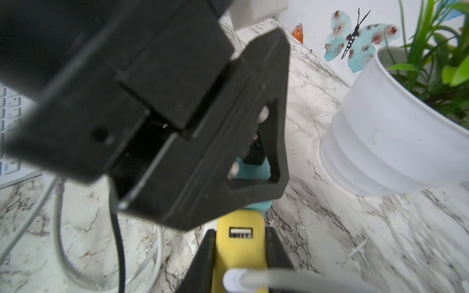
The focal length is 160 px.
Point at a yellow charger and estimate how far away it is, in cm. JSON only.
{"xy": [240, 242], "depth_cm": 7.9}
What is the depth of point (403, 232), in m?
0.184
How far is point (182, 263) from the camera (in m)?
0.132
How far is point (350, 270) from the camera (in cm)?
15.2
